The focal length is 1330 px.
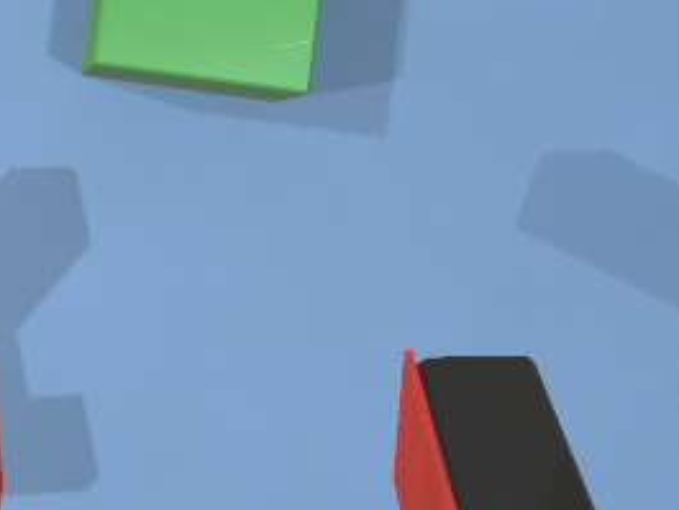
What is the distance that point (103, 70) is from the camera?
18.1 centimetres

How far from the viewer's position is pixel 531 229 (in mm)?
215

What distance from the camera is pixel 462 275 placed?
21.2 cm

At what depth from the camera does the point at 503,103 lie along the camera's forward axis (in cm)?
21.2

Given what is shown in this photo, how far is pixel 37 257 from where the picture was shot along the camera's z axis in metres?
0.194

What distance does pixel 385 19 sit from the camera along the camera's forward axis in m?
0.206
